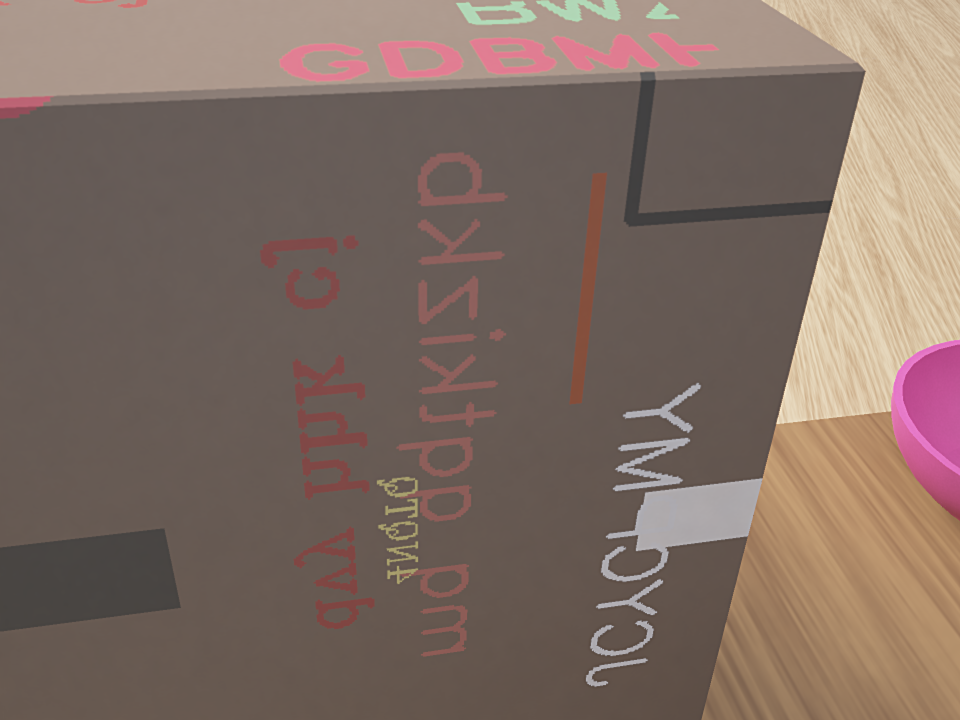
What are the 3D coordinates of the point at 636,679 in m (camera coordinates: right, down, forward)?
(0.030, 0.060, 0.189)

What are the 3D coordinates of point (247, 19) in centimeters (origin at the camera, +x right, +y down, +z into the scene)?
(-3.1, -4.5, 13.3)

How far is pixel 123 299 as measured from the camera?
12.3cm

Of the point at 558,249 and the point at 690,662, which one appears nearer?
the point at 558,249

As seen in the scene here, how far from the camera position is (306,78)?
115 mm

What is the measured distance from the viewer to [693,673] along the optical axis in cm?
19.2

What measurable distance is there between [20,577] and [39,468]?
0.02m

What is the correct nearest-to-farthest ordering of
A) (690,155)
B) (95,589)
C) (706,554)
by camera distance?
(690,155) → (95,589) → (706,554)

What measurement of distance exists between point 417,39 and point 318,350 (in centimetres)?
4.2

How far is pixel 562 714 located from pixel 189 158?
128mm

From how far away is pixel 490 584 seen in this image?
16.6cm

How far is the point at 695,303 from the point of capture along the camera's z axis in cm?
14.1

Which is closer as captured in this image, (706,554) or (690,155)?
(690,155)

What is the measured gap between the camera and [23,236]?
0.379 ft

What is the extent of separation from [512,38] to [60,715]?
12.7 centimetres

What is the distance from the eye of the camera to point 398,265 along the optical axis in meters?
0.13

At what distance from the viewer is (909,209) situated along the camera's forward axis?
56.1 centimetres

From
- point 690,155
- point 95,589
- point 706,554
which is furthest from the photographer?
point 706,554

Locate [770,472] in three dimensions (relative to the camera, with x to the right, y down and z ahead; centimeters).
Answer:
(10.8, 4.2, 37.2)

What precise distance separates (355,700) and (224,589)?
37 mm

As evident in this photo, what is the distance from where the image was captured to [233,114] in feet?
0.37

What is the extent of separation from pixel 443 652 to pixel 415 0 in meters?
0.11
